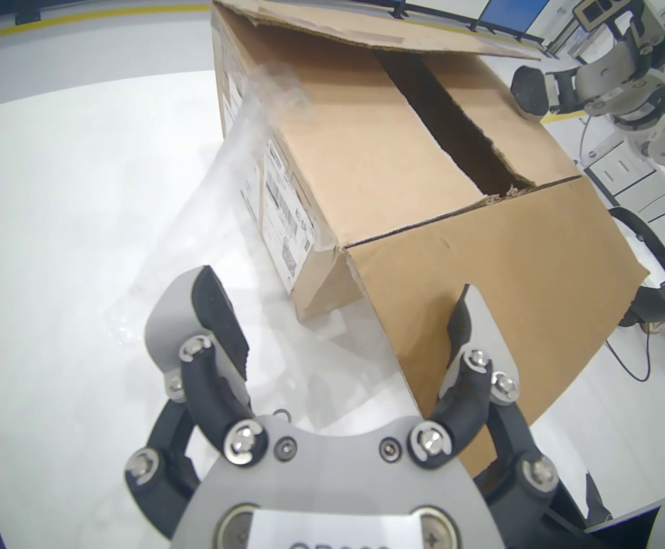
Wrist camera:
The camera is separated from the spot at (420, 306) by 11.7 centimetres.
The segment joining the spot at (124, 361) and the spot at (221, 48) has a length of 27.1 centimetres.
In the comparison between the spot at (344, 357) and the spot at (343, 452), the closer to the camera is the spot at (343, 452).
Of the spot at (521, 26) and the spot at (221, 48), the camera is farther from the spot at (521, 26).
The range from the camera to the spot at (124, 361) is 20.5 centimetres.
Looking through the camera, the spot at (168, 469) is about 6.1 centimetres away.
